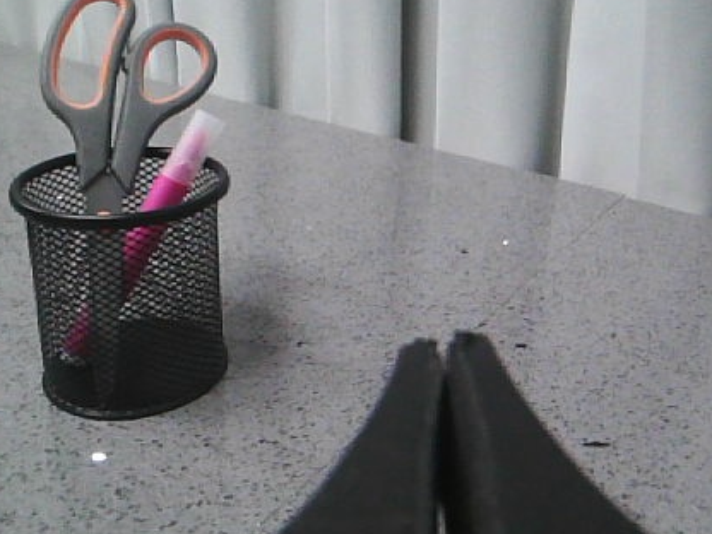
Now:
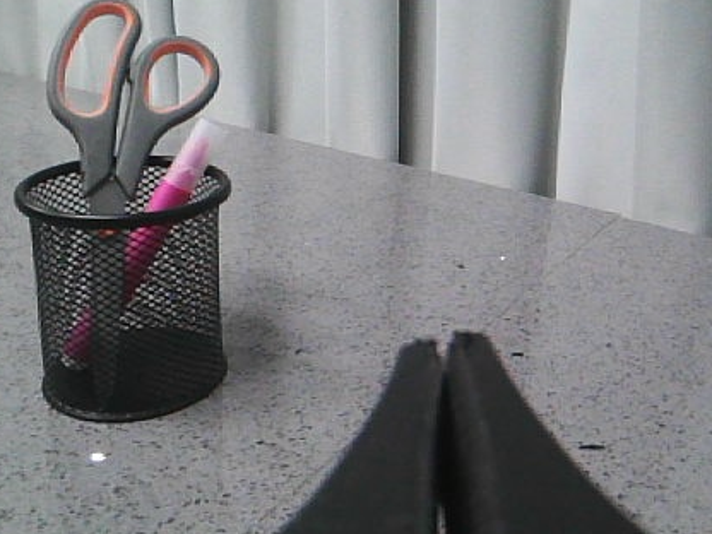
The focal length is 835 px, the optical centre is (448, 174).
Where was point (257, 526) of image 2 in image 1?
[259, 529]
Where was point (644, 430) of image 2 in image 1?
[649, 426]
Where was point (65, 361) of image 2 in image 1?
[65, 359]
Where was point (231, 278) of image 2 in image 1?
[232, 265]
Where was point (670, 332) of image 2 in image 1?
[674, 321]
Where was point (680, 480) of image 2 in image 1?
[685, 478]
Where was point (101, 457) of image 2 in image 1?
[103, 457]
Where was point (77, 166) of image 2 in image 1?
[73, 159]
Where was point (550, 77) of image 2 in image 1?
[555, 54]
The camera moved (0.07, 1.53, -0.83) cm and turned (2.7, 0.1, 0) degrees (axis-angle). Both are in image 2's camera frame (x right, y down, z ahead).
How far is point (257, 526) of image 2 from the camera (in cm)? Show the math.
Same point in image 1: (259, 529)
Lens distortion: small
Corrected for the turn = (259, 529) rotated by (-2.7, -0.1, 0) degrees = (253, 577)
Disparity in y = 577 - 526 = 51 px
Pixels from centre = 577 - 174 = 403 px
Depth = (focal length × move down - pixels from centre × move ahead) / disparity = (835 × 1.53 - 403 × (-0.83)) / 51 = (1277.55 - (-334.49)) / 51 = 1612.04 / 51 = 31.6 cm
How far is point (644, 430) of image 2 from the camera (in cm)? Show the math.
Same point in image 1: (649, 426)
Lens distortion: small
Corrected for the turn = (649, 426) rotated by (-2.7, -0.1, 0) degrees = (651, 469)
Disparity in y = 469 - 430 = 39 px
Pixels from centre = 469 - 174 = 295 px
Depth = (focal length × move down - pixels from centre × move ahead) / disparity = (835 × 1.53 - 295 × (-0.83)) / 39 = (1277.55 - (-244.85)) / 39 = 1522.4 / 39 = 39.0 cm
